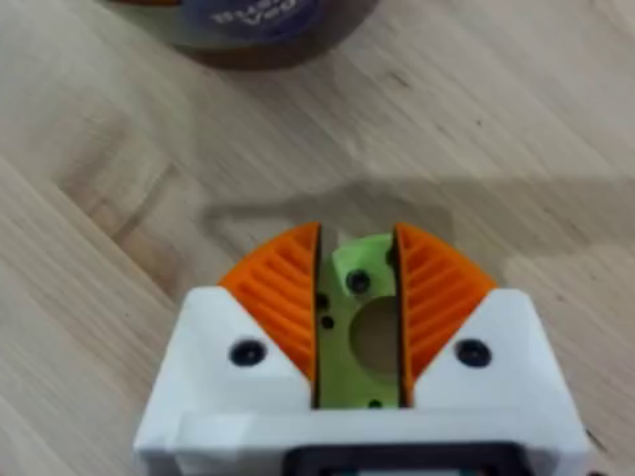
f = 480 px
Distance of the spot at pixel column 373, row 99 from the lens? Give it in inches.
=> About 8.5 in from the camera.
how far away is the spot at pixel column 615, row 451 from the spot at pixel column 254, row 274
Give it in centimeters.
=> I get 17.6 cm.
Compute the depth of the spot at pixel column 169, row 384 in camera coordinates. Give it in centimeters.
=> It's roughly 13.3 cm from the lens.
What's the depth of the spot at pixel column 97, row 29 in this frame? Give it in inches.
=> About 9.1 in.
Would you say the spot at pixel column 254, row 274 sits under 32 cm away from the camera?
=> Yes
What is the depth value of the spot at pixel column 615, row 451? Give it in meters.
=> That's 0.205 m.
